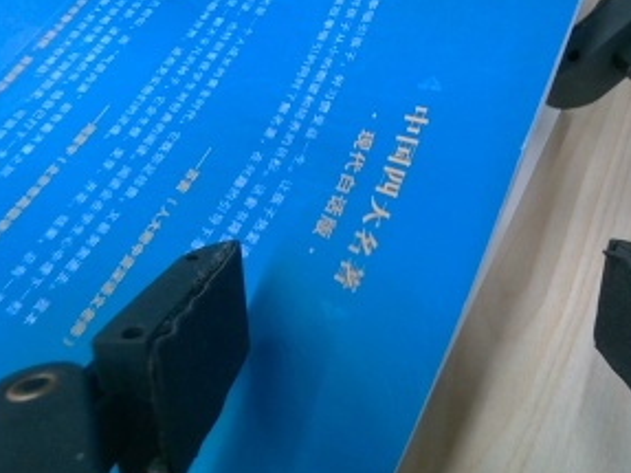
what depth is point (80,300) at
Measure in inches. The camera is 5.7 inches from point (80,300).
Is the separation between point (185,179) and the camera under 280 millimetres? yes
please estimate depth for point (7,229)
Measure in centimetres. It's about 16.5 centimetres away.
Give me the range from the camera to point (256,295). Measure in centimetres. Around 12.9 centimetres.
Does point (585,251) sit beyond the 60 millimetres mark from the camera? yes
